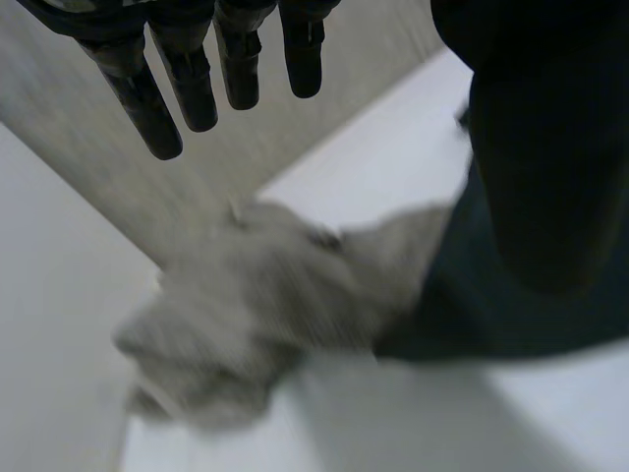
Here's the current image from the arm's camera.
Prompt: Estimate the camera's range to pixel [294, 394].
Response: Around 25.1 cm.

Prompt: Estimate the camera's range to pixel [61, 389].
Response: Around 31.9 cm.

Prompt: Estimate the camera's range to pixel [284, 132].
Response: Around 62.3 cm.

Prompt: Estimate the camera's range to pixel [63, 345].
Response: Around 35.1 cm.

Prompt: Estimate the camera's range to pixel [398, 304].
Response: Around 24.1 cm.

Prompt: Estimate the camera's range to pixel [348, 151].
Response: Around 53.2 cm.

